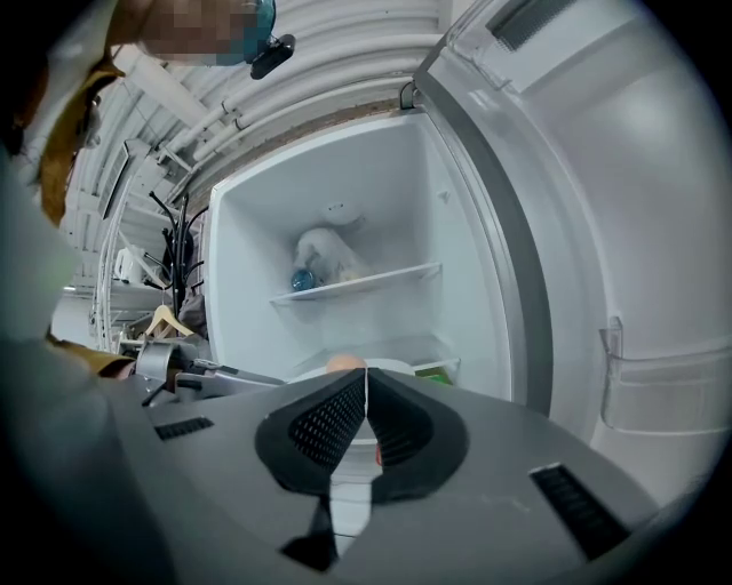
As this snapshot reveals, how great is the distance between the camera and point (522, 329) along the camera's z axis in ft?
0.409

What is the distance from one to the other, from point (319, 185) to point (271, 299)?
11.23 inches

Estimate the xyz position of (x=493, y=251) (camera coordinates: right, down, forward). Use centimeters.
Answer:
(13.2, -3.9, 15.6)

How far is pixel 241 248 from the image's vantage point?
32.4cm

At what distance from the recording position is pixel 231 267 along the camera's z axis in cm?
29.2

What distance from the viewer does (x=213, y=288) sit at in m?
0.250

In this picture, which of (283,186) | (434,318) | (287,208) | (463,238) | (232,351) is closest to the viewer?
(463,238)

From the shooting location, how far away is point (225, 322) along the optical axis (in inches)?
10.13

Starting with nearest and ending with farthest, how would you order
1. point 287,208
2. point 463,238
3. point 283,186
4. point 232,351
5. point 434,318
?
point 463,238 → point 232,351 → point 283,186 → point 287,208 → point 434,318

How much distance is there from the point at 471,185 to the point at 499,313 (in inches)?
5.82

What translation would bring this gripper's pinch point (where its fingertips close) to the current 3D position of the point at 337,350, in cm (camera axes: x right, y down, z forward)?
(-10.2, 18.0, 52.5)

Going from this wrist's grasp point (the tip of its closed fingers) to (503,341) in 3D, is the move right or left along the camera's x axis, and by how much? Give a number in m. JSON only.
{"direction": "right", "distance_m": 0.162}

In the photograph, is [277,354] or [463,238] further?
[277,354]

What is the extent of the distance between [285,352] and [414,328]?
1.394 ft

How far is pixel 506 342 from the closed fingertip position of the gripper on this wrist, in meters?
0.170

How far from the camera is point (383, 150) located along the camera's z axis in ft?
0.868

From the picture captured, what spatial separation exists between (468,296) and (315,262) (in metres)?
0.419

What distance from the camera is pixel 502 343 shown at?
165mm

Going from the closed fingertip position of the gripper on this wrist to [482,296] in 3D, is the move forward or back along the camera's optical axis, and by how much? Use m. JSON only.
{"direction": "forward", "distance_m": 0.094}

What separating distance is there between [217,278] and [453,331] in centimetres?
47.1

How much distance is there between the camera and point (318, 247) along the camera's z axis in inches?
17.76

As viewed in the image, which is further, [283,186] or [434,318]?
[434,318]

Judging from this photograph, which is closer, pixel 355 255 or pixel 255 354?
pixel 255 354

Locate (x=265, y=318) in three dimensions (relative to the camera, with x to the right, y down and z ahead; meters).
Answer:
(-0.234, 0.068, 0.366)

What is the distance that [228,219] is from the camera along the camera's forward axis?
0.289m

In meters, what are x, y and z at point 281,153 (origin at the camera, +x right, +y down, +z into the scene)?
(-0.154, -0.247, 0.249)
